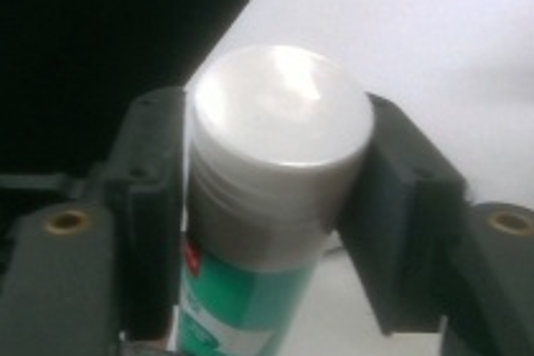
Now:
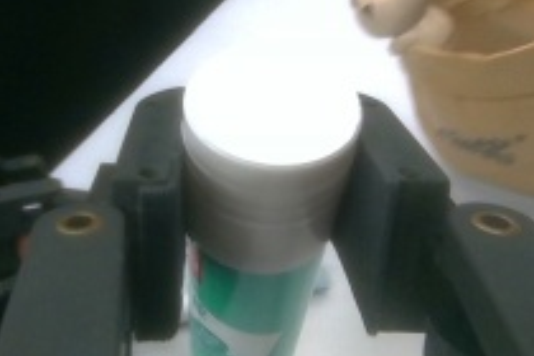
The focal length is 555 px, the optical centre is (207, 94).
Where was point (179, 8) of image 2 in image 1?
out of view
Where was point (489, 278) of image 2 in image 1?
on the gripper
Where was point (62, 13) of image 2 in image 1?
out of view
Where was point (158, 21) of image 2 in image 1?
out of view
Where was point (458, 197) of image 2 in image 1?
out of view
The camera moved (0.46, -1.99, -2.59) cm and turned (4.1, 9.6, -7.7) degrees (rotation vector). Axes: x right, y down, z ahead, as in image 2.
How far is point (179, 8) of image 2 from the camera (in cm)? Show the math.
Same point in image 1: out of view, so can't triangulate
Depth ≈ 140.3 cm
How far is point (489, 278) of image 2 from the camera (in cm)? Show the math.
Same point in image 1: it moves with the camera, so can't triangulate
Depth ≈ 5.8 cm
